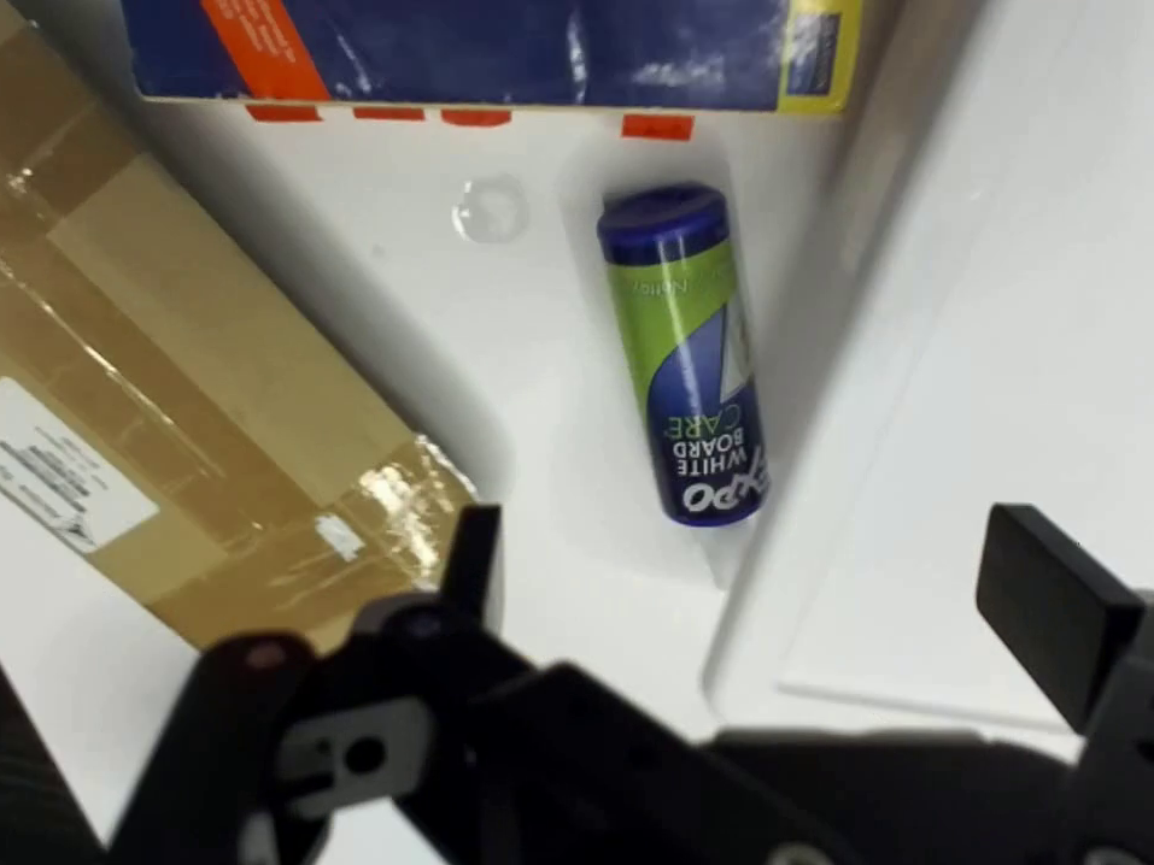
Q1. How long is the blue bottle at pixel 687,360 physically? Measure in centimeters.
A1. 15.3 cm

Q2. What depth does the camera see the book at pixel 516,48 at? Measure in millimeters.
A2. 296 mm

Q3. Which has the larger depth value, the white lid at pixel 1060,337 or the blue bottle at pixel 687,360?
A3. the blue bottle

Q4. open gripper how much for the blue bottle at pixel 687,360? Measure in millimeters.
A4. 51 mm

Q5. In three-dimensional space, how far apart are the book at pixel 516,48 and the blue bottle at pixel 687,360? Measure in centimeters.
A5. 13.6 cm

